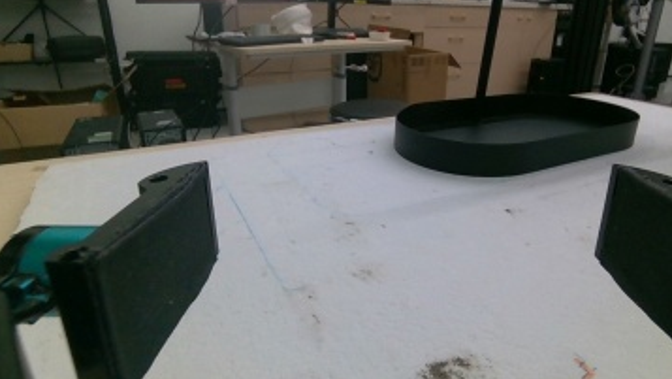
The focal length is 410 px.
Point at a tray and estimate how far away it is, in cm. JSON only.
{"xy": [516, 131], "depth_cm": 54.0}
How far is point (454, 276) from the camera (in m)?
0.24
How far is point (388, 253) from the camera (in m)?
0.26
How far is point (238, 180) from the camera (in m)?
0.38
